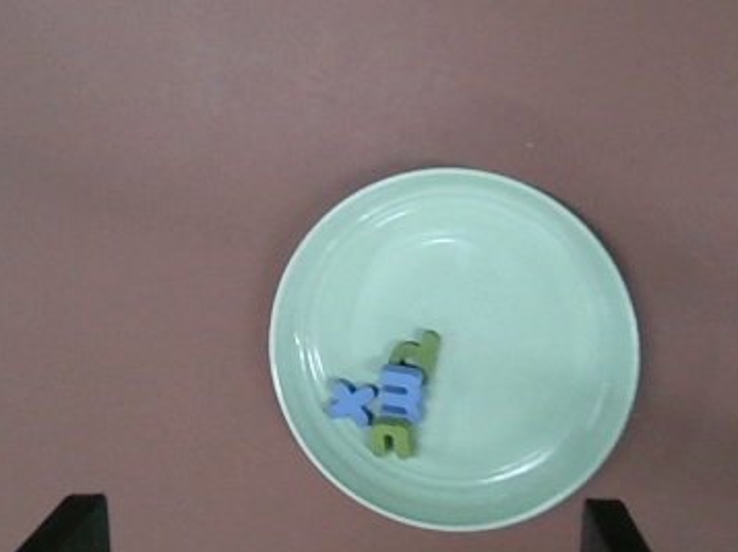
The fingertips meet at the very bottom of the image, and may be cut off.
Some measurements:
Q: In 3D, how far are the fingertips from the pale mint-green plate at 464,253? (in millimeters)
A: around 291 millimeters
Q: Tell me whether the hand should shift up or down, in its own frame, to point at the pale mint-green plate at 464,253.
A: up
